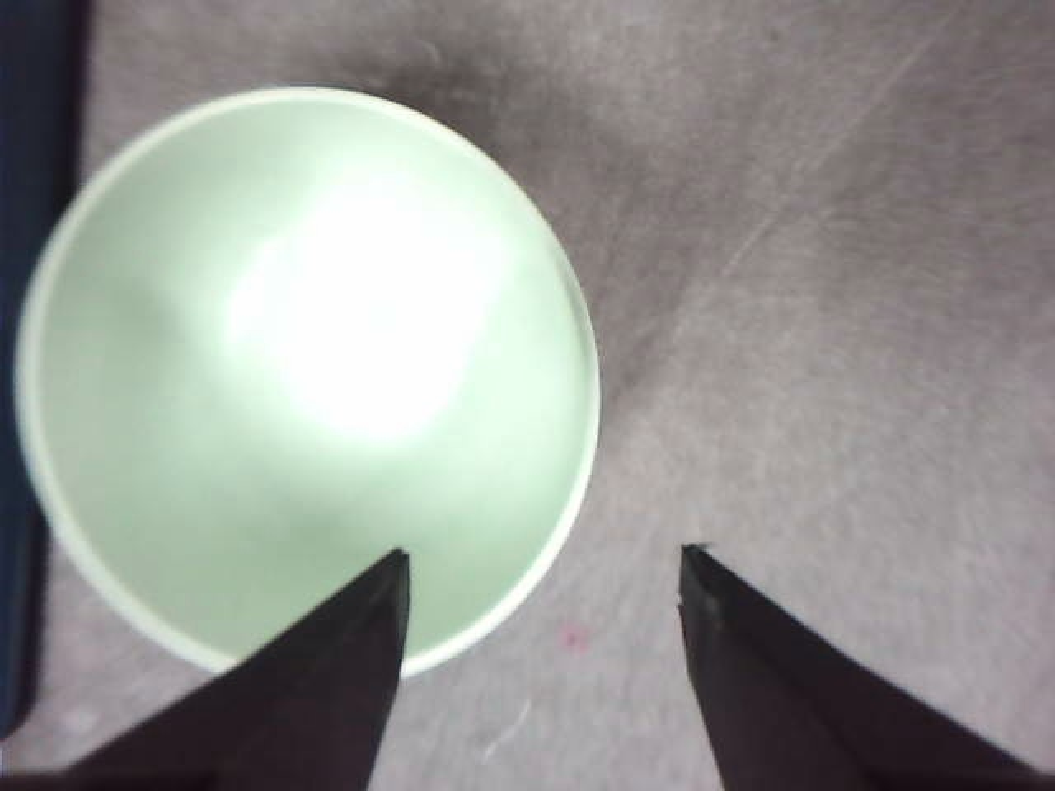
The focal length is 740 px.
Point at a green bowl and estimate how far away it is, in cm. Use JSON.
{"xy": [309, 353], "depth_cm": 22.9}
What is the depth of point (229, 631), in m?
0.188
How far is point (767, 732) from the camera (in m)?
0.086
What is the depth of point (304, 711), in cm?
8.1
